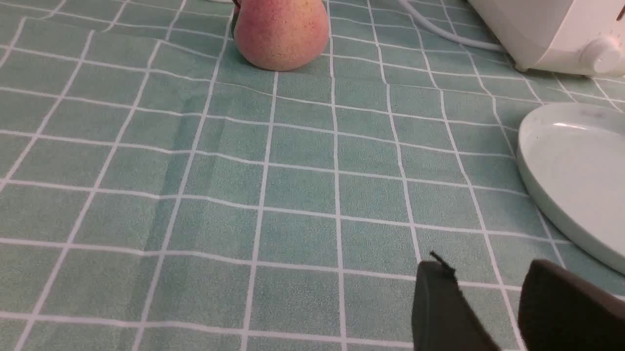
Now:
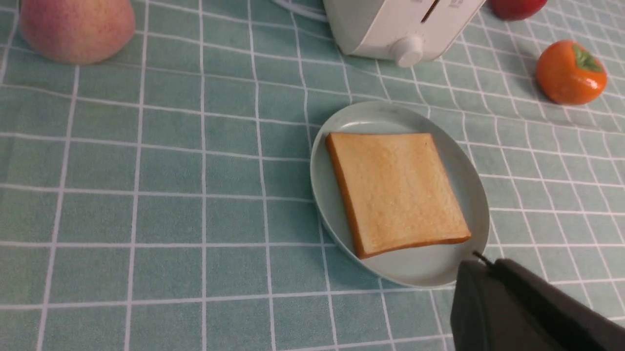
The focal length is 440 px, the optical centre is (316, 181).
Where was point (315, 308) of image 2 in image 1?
hidden
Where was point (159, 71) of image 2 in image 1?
[346, 80]
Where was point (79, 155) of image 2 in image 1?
[282, 137]
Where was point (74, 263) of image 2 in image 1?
[282, 226]
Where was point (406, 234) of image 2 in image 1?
out of view
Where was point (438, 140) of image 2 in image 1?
out of view
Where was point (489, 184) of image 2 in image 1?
out of view
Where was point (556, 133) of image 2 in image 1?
out of view
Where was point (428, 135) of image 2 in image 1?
out of view
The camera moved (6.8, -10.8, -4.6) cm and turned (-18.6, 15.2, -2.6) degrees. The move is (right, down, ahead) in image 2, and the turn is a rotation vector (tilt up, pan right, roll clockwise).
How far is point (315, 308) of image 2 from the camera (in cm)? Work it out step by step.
Same point in image 1: hidden, so can't triangulate
Depth ≈ 33.9 cm
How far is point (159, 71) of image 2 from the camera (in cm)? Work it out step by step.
Same point in image 1: (346, 80)
Lens distortion: small
With the camera's turn undone = (346, 80) rotated by (18.6, -15.2, 2.6) degrees = (232, -94)
Parallax in y = -94 − 71 = -165 px
Pixels from centre = -94 − 181 = -275 px
Depth = (focal length × move down − pixels from centre × move ahead) / parallax = (440 × (-10.8) − (-275) × (-4.6)) / (-165) = (-4752 − 1265) / (-165) = -6017 / (-165) = 36.5 cm
